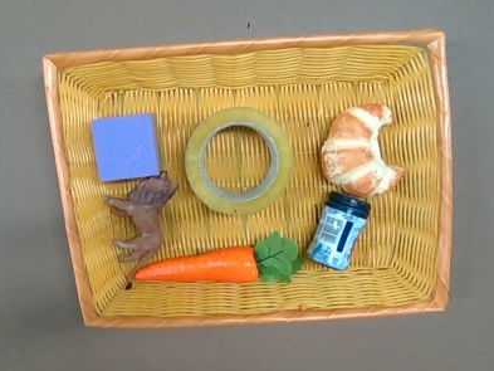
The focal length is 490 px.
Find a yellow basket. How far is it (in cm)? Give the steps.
Position in the image: (304, 79)
Opposite edges: (62, 195), (450, 168)
Size in pixels = √((450 - 62)² + (195 - 168)²) = 389 px
Physical size ≈ 39.4 cm
Distance = focal length · physical size / size in pixels = 490 · 39.4 / 389 = 49.6 cm
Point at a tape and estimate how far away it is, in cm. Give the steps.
Position in the image: (229, 203)
Opposite edges: (185, 160), (293, 160)
Size in pixels = 293 - 185 = 108 px
Physical size ≈ 11.1 cm
Distance = focal length · physical size / size in pixels = 490 · 11.1 / 108 = 50.4 cm
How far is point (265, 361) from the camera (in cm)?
59.5
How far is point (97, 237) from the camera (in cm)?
53.4
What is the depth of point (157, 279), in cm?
56.1
